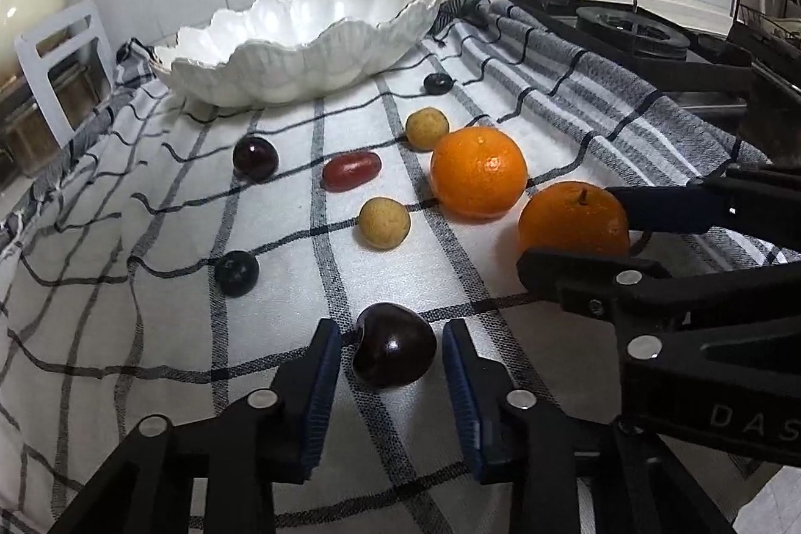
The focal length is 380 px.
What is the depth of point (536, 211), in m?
0.133
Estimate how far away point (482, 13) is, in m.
0.358
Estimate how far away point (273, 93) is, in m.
0.253
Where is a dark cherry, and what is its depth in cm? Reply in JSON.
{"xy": [396, 343], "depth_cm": 11.2}
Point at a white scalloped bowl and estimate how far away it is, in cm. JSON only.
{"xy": [318, 42], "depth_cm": 21.8}
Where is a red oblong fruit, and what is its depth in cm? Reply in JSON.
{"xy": [352, 169], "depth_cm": 19.6}
